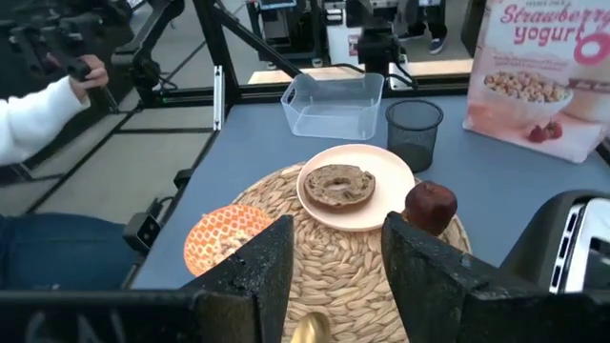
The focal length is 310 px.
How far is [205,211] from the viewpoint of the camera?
524 mm

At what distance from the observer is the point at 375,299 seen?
1.218 feet

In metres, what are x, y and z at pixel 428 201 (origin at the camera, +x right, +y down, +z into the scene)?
(0.152, 0.034, 0.380)

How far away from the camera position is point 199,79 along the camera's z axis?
286.5 cm

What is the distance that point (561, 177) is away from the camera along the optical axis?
0.479 meters

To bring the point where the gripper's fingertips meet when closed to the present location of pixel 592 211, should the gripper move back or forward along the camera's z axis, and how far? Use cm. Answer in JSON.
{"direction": "forward", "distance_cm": 12.1}

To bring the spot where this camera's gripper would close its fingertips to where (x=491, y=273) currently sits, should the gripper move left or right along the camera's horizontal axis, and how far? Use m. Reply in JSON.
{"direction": "right", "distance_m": 0.028}

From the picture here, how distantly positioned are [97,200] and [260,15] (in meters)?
1.898

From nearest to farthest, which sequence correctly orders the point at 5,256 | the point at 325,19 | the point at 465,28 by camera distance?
the point at 5,256
the point at 325,19
the point at 465,28

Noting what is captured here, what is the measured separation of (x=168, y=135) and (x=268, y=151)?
1.845m

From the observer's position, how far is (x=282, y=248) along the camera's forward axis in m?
0.080

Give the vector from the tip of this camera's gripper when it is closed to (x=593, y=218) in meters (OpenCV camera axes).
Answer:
(0.203, 0.015, 0.117)

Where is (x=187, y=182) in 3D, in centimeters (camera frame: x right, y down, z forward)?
(-23.0, 1.7, 59.7)

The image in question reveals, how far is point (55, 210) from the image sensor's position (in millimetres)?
1770

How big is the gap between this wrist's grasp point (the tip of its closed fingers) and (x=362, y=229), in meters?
0.328

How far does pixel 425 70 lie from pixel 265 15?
86.36 inches

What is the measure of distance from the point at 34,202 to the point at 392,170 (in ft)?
7.301

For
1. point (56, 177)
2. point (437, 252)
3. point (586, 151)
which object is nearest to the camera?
point (437, 252)

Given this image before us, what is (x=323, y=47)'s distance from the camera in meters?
2.679

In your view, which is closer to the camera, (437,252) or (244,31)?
(437,252)

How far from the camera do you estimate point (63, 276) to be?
56.0 cm

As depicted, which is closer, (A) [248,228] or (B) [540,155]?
(A) [248,228]

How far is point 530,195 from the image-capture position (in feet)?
1.513

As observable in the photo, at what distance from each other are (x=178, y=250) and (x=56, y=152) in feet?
7.811

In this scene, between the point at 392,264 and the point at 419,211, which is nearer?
the point at 392,264

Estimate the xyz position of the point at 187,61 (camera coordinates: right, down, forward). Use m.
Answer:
(-1.242, -1.180, 3.210)

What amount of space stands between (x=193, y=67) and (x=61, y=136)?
1.375m
